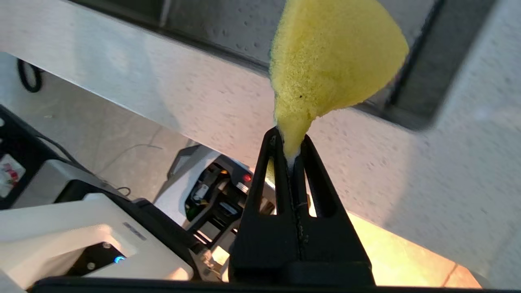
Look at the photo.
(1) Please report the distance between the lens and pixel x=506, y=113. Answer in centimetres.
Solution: 22.5 cm
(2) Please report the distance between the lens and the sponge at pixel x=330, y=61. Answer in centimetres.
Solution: 10.3 cm
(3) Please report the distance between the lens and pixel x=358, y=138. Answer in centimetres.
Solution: 26.3 cm
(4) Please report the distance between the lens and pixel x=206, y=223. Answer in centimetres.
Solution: 103.0 cm
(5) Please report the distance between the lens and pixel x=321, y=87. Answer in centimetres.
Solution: 10.5 cm
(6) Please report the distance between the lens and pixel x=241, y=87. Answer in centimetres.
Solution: 29.0 cm
